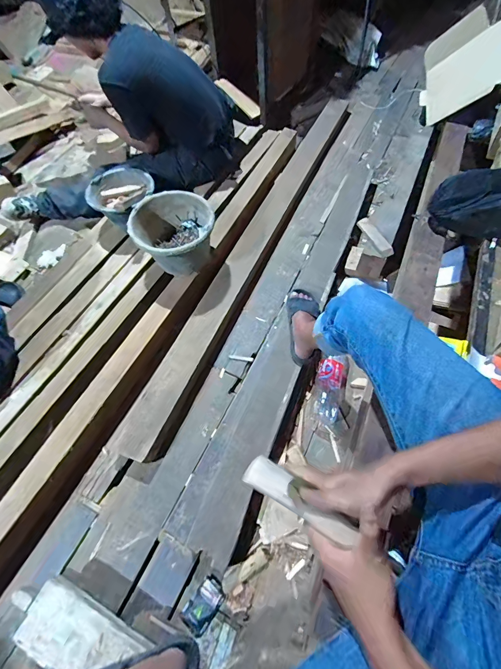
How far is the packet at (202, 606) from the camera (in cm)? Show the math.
Endpoints: (220, 581), (187, 628)
Actual span ≈ 14.1 cm
Apparent span = √((220 - 187)² + (628 - 581)²) = 57 px
Focal length ≈ 330 px
Depth = focal length × actual span / apparent span = 330 × 14.1 / 57 = 81.6 cm
